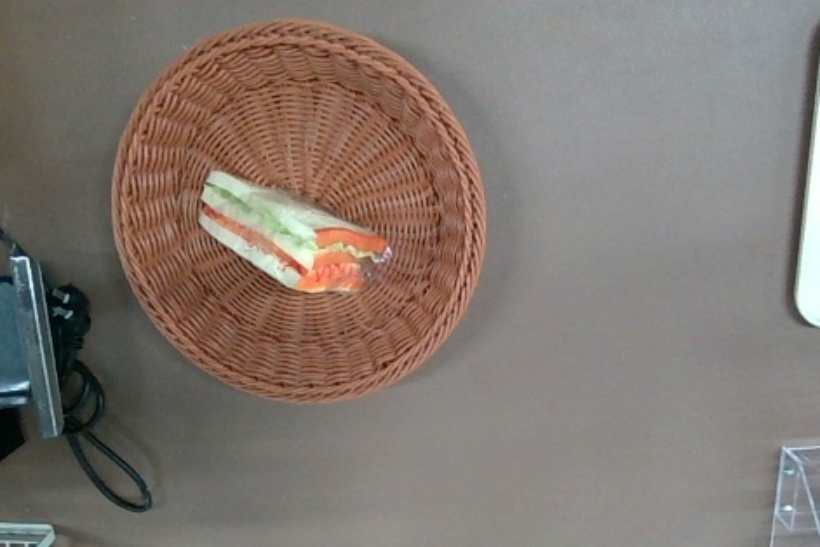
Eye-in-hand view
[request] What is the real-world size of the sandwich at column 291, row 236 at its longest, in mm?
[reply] 139 millimetres
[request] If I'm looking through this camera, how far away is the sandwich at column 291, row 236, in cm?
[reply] 47.1 centimetres
